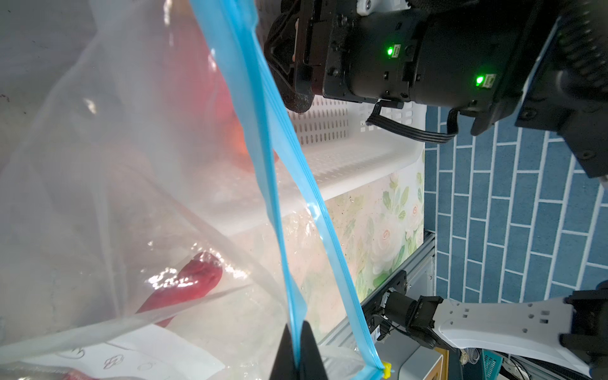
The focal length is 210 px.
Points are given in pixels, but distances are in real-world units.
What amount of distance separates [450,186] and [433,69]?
63.1 centimetres

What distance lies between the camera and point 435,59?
0.400 feet

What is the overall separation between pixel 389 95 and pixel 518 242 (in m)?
0.662

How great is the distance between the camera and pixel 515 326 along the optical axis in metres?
0.277

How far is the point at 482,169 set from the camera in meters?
0.560

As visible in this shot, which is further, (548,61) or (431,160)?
(431,160)

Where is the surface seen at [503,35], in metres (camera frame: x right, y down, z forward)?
(0.100, -0.078, 0.103)

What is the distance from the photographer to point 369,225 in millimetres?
455

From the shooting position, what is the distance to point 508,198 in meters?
0.536

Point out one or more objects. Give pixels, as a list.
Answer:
- zipper (263, 132)

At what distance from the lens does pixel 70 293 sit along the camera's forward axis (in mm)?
178

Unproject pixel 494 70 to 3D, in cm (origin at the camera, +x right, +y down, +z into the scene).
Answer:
(9.9, -6.4, 10.7)

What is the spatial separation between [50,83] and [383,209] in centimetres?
51.0

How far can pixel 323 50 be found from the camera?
0.152 metres

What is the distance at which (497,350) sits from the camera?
0.966ft

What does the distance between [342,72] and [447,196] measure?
64.7 centimetres

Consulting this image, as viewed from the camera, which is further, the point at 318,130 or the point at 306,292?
the point at 306,292

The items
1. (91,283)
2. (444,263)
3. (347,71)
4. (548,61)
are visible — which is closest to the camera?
(548,61)
